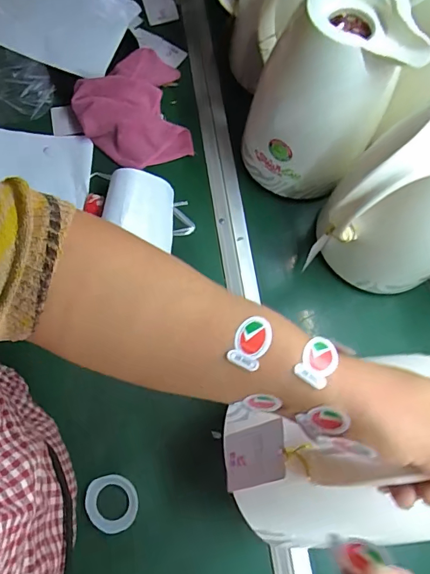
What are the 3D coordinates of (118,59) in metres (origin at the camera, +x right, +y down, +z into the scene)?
(-0.151, -0.350, 0.646)

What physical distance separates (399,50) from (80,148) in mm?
423

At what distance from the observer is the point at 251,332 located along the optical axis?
0.25m

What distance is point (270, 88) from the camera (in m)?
0.53

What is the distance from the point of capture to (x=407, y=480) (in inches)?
10.92

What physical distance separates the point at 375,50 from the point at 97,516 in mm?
557

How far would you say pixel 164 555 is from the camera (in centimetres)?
46.6

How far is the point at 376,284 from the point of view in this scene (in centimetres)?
56.0

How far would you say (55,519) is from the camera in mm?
348

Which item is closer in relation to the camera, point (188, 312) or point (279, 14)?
point (188, 312)

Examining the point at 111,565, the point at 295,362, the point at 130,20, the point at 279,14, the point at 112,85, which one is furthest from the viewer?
the point at 130,20

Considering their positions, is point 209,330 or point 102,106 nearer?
point 209,330

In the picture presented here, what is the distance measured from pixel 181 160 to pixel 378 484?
0.48 meters

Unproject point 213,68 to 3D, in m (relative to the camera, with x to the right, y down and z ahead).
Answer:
(-0.006, -0.349, 0.685)

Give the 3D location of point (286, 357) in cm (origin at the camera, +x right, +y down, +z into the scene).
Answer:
(3.9, 4.0, 24.6)

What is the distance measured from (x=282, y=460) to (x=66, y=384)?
0.31m

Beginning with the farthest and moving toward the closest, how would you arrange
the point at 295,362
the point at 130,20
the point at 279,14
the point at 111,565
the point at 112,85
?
the point at 130,20, the point at 112,85, the point at 279,14, the point at 111,565, the point at 295,362

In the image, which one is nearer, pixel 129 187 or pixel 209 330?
pixel 209 330

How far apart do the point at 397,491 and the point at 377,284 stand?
0.32 metres

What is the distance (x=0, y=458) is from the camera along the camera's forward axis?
11.31 inches

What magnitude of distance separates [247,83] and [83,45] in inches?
11.43

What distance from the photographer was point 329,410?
0.796 feet

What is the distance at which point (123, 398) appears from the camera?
1.779ft
